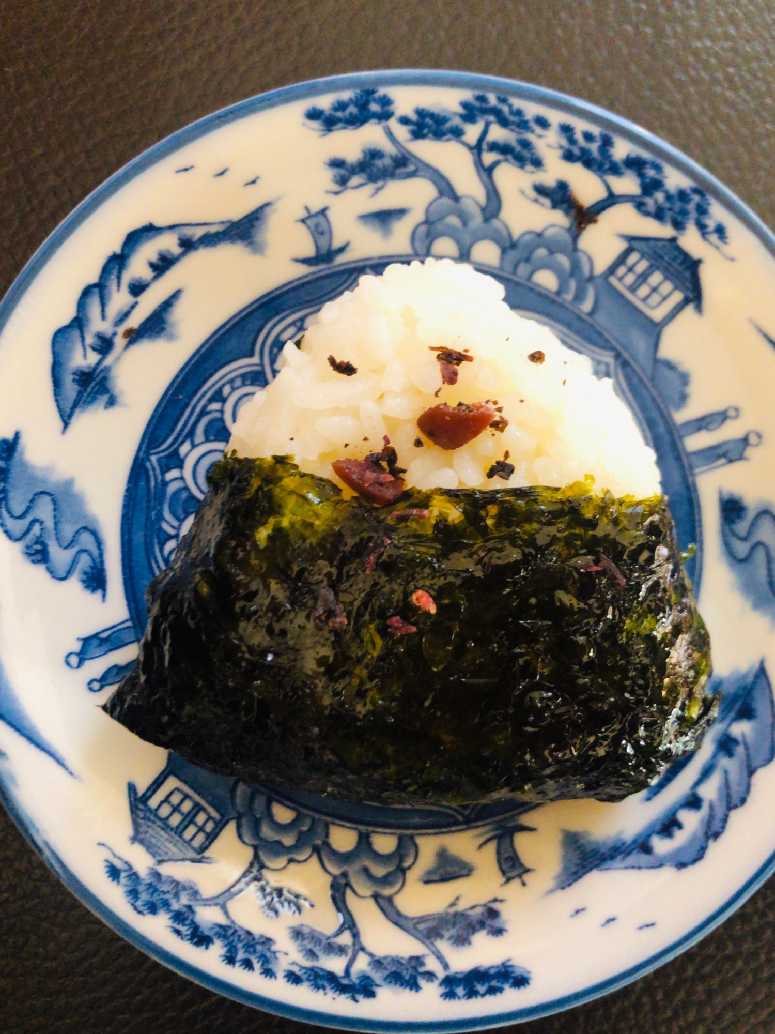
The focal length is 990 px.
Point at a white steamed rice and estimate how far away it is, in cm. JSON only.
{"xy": [411, 379], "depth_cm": 17.1}
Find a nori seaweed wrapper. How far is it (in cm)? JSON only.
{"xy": [443, 689], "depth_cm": 15.4}
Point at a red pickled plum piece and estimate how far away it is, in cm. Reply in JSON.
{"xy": [454, 423], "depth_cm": 16.5}
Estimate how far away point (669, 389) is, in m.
0.20
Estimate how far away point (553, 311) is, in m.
0.20
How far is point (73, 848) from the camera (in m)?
0.18
